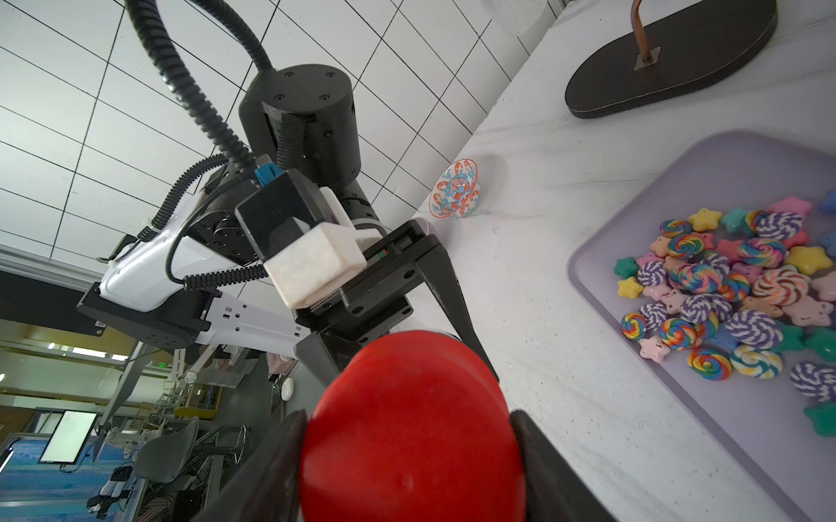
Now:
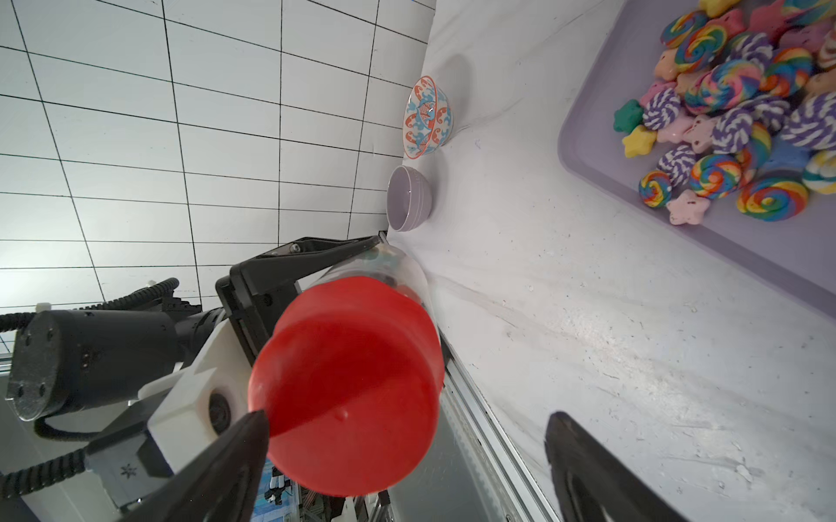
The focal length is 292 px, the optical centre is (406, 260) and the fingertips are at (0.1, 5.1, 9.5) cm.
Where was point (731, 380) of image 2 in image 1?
[656, 488]
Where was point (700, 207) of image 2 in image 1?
[663, 351]
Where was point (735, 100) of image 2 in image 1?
[701, 289]
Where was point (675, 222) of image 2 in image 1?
[643, 355]
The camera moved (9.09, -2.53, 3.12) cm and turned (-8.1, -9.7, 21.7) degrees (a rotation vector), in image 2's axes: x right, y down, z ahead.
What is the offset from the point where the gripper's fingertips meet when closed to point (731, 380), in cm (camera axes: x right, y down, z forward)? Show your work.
Match in image 1: (656, 488)
Lens distortion: small
Without the rotation = (656, 488) rotated by (8.1, 9.7, -21.7) degrees = (803, 340)
Shift in x = 803 - 731 = 72 px
Pixels from centre = 803 - 406 = 397 px
Depth = (focal length * move right - pixels from centre * move ahead) / shift = (292 * 9.09 - 397 * 3.12) / 72 = (2654.28 - 1238.64) / 72 = 1415.64 / 72 = 19.7 cm
Right of the camera ~ 22.0 cm
Down from the camera ~ 7.5 cm
Offset = (right, down, depth) - fingertips = (22.0, 7.5, 19.7) - (0.1, 5.1, 9.5) = (21.9, 2.4, 10.2) cm
Between the fingers? no
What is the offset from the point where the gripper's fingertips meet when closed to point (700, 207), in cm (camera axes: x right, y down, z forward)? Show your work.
Match in image 1: (663, 351)
Lens distortion: small
Without the rotation = (663, 351) rotated by (8.1, 9.7, -21.7) degrees = (774, 193)
Shift in x = 774 - 700 = 74 px
Pixels from centre = 774 - 406 = 368 px
Depth = (focal length * move right - pixels from centre * move ahead) / shift = (292 * 9.09 - 368 * 3.12) / 74 = (2654.28 - 1148.16) / 74 = 1506.12 / 74 = 20.4 cm
Right of the camera ~ 20.6 cm
Down from the camera ~ -3.5 cm
Offset = (right, down, depth) - fingertips = (20.6, -3.5, 20.4) - (0.1, 5.1, 9.5) = (20.5, -8.6, 10.9) cm
Between the fingers? no
